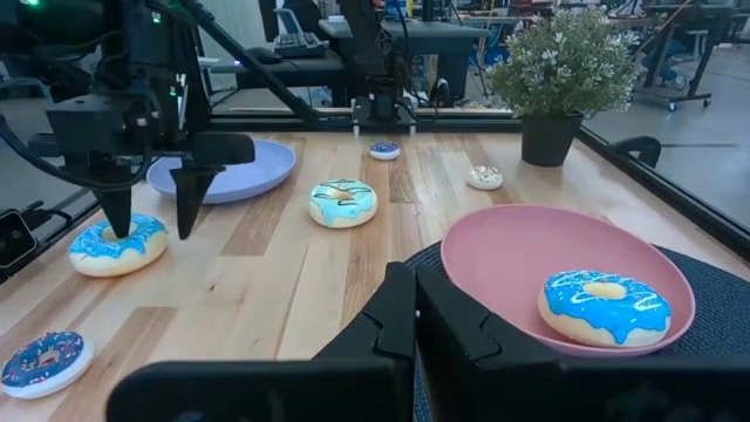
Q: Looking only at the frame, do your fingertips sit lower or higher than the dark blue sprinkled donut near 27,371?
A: higher
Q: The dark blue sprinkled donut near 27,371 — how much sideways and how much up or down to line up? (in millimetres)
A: left 235 mm; down 124 mm
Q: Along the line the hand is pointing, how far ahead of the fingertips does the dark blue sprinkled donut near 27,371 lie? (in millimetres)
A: 95 mm
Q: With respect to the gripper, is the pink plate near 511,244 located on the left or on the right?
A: right
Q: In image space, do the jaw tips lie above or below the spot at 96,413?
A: above
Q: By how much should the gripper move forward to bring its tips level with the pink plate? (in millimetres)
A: 247 mm
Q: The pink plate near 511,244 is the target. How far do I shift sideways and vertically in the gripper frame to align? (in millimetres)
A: right 123 mm; down 107 mm
